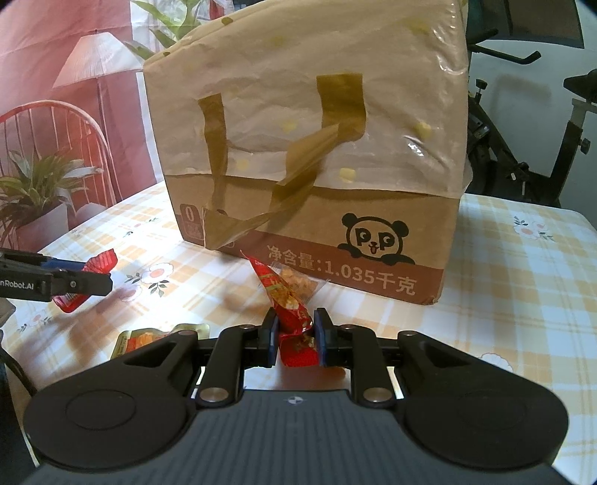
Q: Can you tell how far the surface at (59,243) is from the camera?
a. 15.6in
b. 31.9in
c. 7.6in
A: a
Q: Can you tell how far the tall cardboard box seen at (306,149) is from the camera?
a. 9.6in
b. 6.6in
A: b
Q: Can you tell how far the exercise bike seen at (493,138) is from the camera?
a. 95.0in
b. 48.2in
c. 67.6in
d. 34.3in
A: d
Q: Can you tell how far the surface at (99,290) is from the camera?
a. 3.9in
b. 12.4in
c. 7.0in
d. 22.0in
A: c
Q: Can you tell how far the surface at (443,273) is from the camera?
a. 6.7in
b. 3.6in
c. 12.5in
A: a
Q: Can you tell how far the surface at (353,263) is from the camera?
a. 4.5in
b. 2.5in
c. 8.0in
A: c
